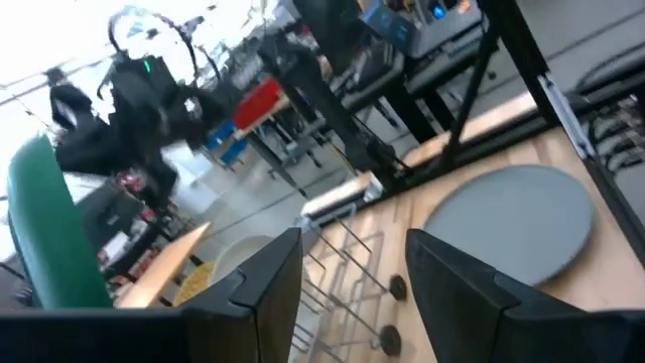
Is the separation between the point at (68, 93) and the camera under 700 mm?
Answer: yes
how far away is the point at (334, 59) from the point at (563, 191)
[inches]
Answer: Around 34.8 in, point to point.
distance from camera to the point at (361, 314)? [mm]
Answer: It's 592 mm away.
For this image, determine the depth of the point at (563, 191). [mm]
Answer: I'd say 495 mm.
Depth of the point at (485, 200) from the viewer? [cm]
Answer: Estimated at 59.0 cm.
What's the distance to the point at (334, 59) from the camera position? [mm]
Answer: The point at (334, 59) sits about 1173 mm away.
